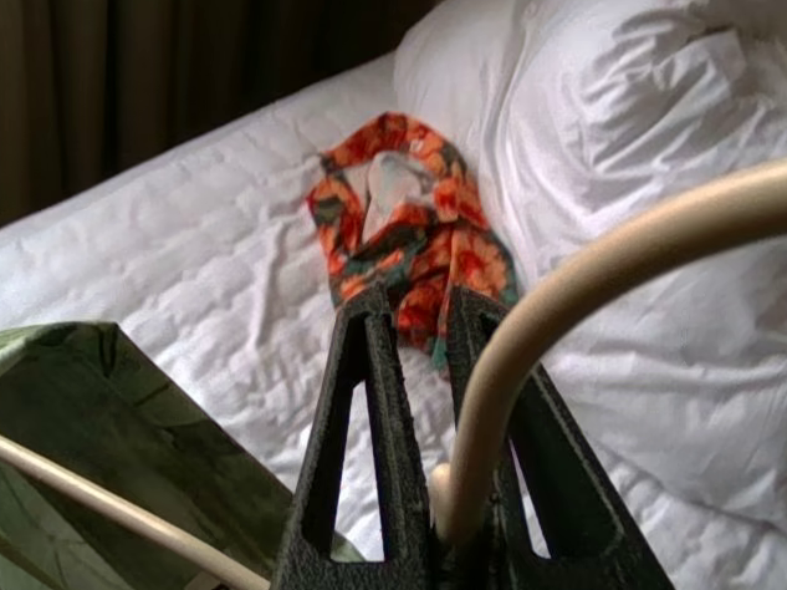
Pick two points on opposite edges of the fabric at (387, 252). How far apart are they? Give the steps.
Physical size ≈ 22.5 cm
Opposite edges: (329, 280), (480, 210)
Size in the image = √((480 − 329)² + (280 − 210)²) = 166 px
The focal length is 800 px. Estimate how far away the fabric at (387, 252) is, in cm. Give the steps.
Depth = focal length × physical size ÷ size in the image = 800 × 22.5 ÷ 166 = 108.4 cm
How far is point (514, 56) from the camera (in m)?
1.159
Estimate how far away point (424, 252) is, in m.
1.015
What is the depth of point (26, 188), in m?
1.699
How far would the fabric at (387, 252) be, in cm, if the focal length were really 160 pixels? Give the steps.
Depth = focal length × physical size ÷ size in the image = 160 × 22.5 ÷ 166 = 21.7 cm
